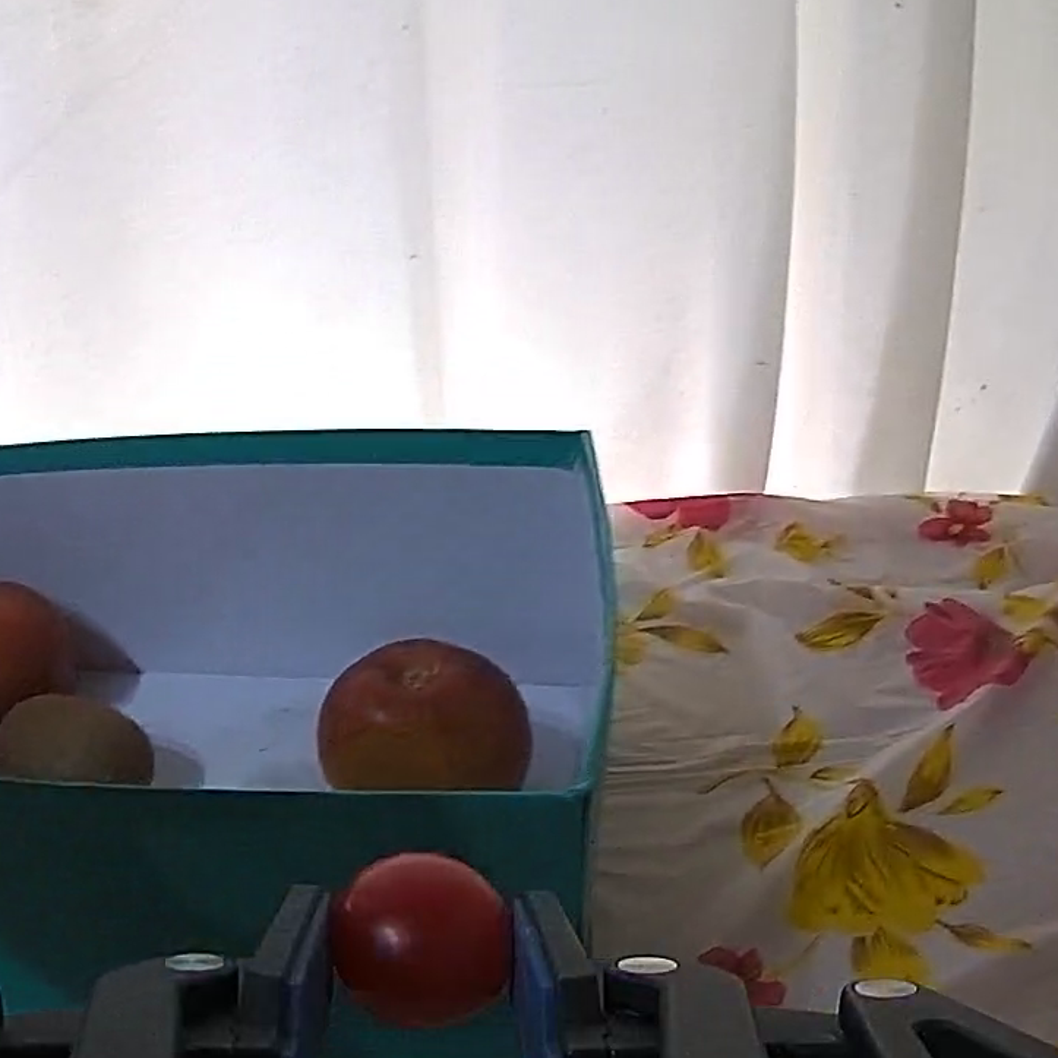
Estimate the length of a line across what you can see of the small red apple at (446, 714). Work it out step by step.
True size ≈ 6.8 cm
Endpoints: (319, 714), (527, 714)
Size in the image = 527 - 319 = 208 px
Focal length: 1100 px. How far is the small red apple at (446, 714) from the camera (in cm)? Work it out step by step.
Depth = focal length × true size / size in the image = 1100 × 6.8 / 208 = 36.0 cm
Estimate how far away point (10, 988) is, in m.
0.272
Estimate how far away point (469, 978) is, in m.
0.123
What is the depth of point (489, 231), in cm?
48.7
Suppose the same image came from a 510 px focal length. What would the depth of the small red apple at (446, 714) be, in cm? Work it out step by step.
Depth = focal length × true size / size in the image = 510 × 6.8 / 208 = 16.7 cm
